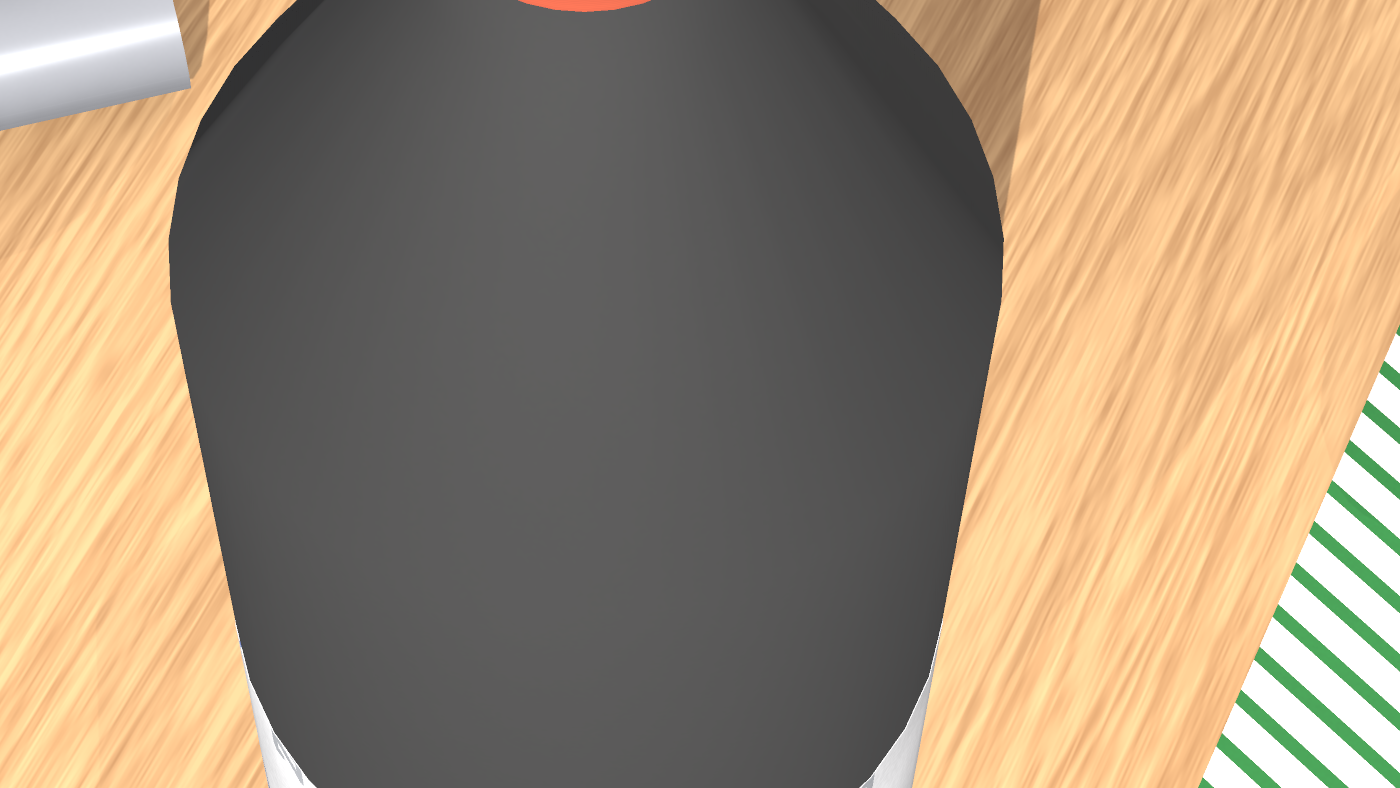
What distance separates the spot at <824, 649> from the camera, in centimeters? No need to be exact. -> about 39 centimetres
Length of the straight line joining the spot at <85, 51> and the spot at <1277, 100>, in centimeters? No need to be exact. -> about 22 centimetres
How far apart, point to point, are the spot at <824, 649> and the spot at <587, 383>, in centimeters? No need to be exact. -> about 6 centimetres
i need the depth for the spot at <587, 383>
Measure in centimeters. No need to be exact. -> about 35 centimetres
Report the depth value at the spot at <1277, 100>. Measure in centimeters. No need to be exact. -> about 68 centimetres
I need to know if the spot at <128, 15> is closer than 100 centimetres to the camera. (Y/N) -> Y
